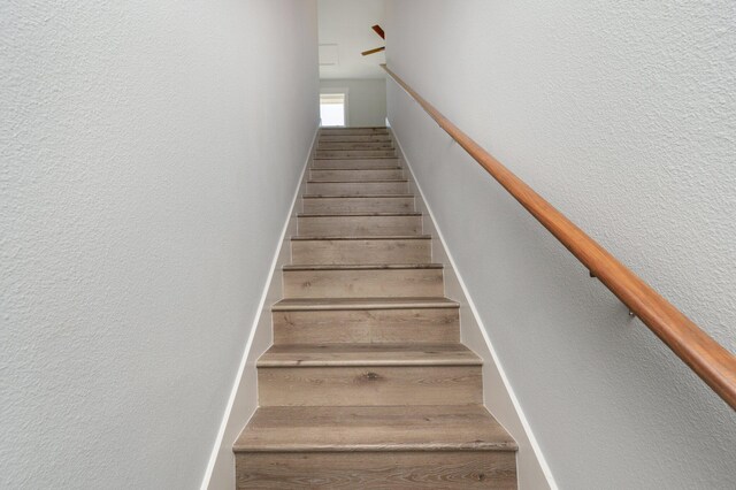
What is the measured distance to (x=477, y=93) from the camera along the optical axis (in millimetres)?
1460

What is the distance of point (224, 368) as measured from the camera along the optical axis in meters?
1.18

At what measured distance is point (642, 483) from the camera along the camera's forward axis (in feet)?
2.29

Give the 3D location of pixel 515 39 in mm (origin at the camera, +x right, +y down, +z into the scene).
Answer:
(428, -595, 1147)

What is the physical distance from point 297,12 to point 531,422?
113 inches

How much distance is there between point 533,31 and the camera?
1.04 metres

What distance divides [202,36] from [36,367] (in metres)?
0.91

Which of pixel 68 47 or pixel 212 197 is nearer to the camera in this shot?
pixel 68 47

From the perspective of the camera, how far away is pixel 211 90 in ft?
3.64

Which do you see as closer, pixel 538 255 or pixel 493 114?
pixel 538 255

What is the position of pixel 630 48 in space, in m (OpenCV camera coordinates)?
(0.46, -0.34, 0.69)

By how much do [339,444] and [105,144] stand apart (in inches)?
39.6

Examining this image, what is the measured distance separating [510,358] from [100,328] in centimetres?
109

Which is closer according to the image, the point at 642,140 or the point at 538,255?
the point at 642,140

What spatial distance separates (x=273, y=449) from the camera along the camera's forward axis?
1198 mm

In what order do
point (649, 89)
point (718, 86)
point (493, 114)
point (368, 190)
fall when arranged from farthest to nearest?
point (368, 190) > point (493, 114) > point (649, 89) > point (718, 86)

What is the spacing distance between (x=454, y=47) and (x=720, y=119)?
1382mm

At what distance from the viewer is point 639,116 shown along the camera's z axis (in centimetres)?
68

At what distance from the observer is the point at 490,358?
4.52ft

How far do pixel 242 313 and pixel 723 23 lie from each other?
4.43ft

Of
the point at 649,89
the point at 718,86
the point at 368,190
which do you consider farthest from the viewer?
the point at 368,190

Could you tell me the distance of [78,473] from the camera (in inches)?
22.8

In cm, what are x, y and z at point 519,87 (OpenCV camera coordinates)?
(43, -45, 113)
